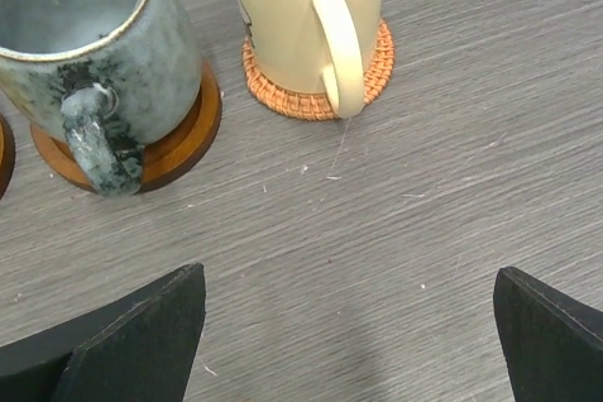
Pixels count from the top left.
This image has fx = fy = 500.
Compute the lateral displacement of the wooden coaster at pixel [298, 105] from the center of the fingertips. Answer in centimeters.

3.2 cm left

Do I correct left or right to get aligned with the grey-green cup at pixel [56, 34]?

Left

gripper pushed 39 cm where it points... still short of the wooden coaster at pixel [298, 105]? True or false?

False

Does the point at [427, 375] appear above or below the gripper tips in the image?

Below

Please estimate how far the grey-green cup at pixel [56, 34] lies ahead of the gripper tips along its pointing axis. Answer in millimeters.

Approx. 164 mm

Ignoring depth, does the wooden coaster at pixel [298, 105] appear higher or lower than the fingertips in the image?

Higher

